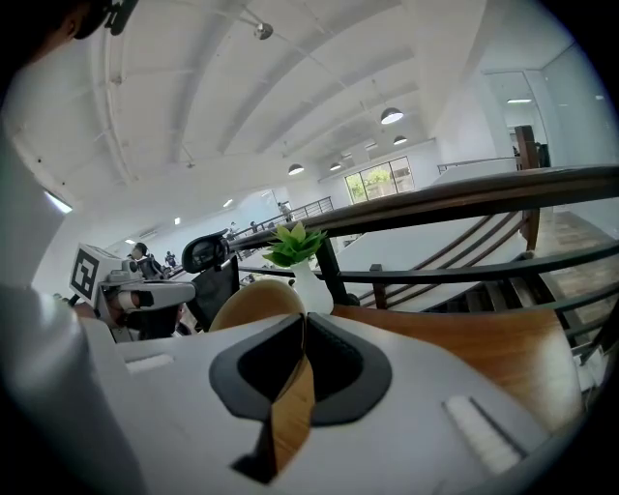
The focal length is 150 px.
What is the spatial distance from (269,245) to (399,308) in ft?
7.800

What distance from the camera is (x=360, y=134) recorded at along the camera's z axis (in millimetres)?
5417

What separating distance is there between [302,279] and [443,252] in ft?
6.197

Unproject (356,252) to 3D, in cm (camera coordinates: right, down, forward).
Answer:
(77.6, 15.3, 221.4)

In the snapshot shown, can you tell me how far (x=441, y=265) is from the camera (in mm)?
1417

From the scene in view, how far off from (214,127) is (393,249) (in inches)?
183.68

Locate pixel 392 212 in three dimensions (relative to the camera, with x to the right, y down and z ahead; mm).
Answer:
(204, -73, 317)

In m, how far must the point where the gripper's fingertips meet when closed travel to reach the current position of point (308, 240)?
0.266

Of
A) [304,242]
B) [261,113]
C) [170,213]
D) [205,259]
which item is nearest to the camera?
[304,242]

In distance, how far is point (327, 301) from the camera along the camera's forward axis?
41.1 centimetres

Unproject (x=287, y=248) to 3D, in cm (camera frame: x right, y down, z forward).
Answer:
(-4.6, 1.5, 35.4)

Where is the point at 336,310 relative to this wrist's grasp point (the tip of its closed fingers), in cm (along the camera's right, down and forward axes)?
(10.3, 16.7, 33.9)

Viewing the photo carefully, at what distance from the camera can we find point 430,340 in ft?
0.736

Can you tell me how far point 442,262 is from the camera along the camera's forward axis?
1.401 meters

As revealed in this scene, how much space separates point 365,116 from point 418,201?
616.0 centimetres

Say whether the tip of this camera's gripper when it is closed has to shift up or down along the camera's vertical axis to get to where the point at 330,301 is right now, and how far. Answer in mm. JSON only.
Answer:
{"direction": "down", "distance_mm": 120}

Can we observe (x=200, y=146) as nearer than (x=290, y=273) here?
No

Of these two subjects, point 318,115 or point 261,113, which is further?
point 318,115

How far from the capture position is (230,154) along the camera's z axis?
14.117 feet

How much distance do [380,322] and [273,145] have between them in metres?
5.805

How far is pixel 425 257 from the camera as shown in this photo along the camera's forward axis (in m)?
1.557

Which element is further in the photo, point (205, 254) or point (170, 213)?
point (170, 213)

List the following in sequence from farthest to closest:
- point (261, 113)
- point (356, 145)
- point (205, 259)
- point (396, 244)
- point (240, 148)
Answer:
point (356, 145), point (240, 148), point (261, 113), point (396, 244), point (205, 259)

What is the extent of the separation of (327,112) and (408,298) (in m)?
5.258

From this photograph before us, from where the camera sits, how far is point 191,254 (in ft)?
1.838

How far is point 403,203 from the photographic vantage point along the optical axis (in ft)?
0.969

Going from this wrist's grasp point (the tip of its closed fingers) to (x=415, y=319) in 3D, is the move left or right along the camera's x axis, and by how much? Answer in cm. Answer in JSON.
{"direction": "right", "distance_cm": 27.8}
